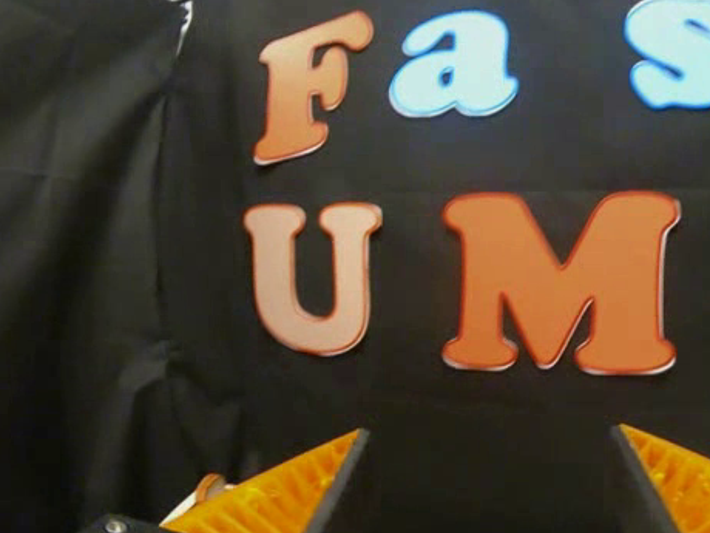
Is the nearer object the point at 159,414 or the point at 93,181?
the point at 93,181

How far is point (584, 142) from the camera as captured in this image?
66.9 centimetres

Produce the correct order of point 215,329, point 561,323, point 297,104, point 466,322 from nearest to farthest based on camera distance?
point 561,323 → point 466,322 → point 297,104 → point 215,329

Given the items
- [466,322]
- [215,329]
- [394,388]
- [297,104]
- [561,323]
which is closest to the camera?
[561,323]

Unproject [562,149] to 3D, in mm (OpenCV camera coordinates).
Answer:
(303, -200, 685)

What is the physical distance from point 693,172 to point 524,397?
0.471 m

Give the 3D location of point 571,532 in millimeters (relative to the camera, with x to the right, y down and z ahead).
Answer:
(326, 534, 697)

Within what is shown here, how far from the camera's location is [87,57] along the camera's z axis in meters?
0.869

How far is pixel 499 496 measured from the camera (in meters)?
0.755

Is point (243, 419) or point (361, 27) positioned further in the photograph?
point (243, 419)

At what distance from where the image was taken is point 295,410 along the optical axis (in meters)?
0.947

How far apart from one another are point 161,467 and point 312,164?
827 millimetres

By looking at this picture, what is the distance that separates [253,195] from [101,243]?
0.353 meters

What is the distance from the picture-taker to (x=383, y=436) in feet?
2.793

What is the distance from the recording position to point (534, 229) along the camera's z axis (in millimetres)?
709

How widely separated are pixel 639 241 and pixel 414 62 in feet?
1.661

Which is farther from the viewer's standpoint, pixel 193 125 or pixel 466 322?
pixel 193 125

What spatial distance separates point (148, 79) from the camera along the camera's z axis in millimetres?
1019

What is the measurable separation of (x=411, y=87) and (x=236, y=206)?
0.433m

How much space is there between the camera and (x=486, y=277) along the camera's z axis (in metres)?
0.747

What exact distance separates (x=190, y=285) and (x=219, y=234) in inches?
5.70

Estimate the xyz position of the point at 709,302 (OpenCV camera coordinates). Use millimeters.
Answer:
(493, 70, 589)

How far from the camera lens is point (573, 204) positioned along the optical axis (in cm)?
68.1
